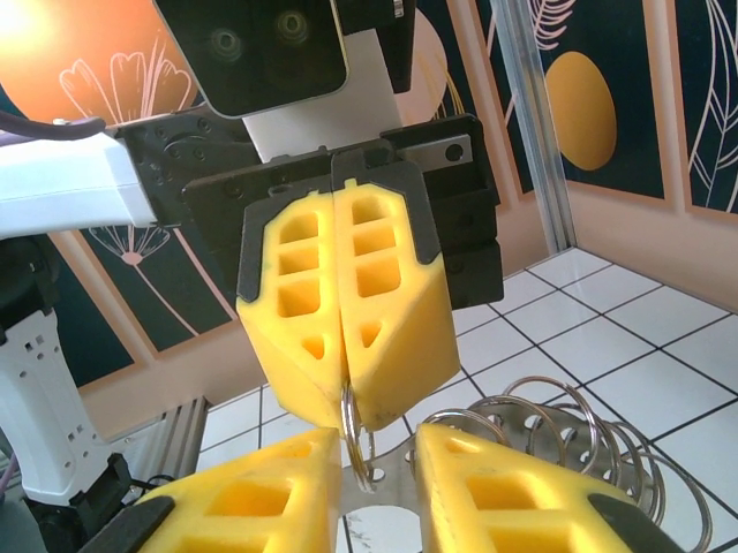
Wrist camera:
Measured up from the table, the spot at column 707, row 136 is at 19.9 centimetres.
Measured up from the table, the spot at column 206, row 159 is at 37.8 centimetres.
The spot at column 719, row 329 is 0.0 centimetres above the table.
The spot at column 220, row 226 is 35.9 centimetres above the table.
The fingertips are 31.8 centimetres off the table.
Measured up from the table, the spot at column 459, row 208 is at 33.3 centimetres.
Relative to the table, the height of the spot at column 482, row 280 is 30.5 centimetres.
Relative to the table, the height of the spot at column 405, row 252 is 34.5 centimetres.
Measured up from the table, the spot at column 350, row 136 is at 36.9 centimetres.
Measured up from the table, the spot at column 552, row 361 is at 0.0 centimetres.
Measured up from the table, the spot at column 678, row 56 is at 28.8 centimetres.
